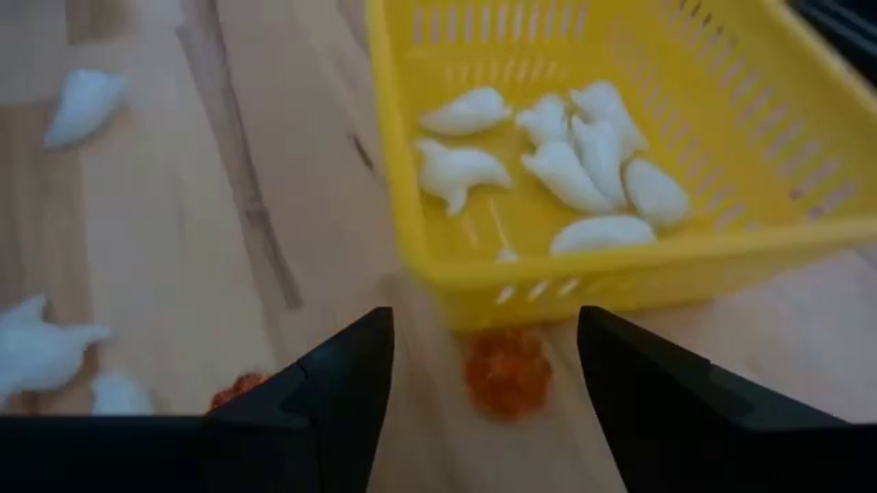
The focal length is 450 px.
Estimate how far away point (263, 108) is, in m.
0.171
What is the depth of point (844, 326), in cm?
13.5
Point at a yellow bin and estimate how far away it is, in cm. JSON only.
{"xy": [768, 123], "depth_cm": 12.3}
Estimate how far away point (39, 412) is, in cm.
10.9
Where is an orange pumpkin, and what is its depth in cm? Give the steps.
Pixel: (507, 373)
Edge pixels: (502, 330), (512, 421)
Span in the image = sqrt((512 - 502)^2 + (421 - 330)^2) = 92 px
True span ≈ 2.4 cm
Distance from the camera = focal length * true span / span in the image = 450 * 2.4 / 92 = 11.7 cm
